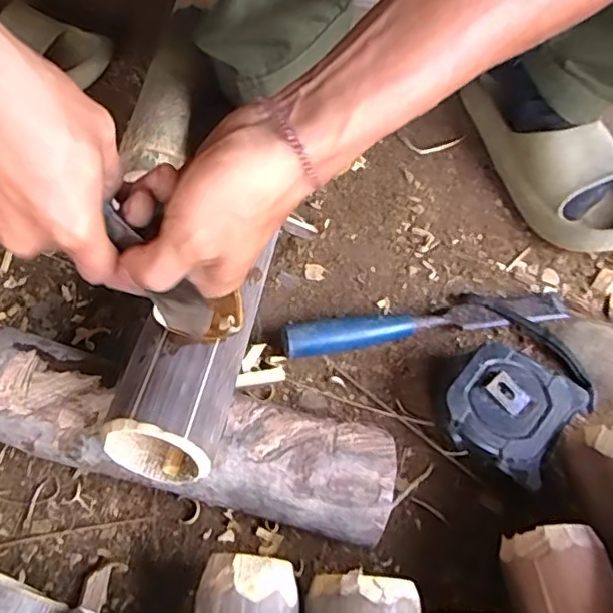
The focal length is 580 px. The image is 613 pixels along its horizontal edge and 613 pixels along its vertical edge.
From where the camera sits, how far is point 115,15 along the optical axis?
0.621 m

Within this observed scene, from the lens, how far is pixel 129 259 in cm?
27.0

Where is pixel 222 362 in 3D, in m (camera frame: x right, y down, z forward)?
(-0.051, 0.032, 0.337)

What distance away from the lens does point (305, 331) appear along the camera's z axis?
444 mm

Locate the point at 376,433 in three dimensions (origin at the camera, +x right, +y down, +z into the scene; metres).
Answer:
(0.040, 0.081, 0.395)

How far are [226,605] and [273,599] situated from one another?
0.025 metres

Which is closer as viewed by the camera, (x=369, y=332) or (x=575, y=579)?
(x=575, y=579)

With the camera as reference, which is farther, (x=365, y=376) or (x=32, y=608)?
(x=365, y=376)

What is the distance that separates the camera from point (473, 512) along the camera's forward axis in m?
0.432

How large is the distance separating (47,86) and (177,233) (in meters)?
0.081

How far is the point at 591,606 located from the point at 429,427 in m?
0.138

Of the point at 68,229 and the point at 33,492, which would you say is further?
the point at 33,492

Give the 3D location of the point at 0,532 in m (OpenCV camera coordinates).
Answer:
(-0.202, 0.148, 0.357)

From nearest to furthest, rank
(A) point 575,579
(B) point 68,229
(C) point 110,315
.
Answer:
1. (B) point 68,229
2. (A) point 575,579
3. (C) point 110,315

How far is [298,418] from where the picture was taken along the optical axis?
38.7cm

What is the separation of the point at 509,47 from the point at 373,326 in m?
0.231

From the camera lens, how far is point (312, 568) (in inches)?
15.41

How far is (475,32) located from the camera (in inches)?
10.26

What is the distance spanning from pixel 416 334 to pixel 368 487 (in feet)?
0.505

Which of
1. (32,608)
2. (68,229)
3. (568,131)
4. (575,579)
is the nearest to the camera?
(68,229)

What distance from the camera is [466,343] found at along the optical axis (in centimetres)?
48.7

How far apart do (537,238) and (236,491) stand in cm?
35.4

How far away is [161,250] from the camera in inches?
10.03
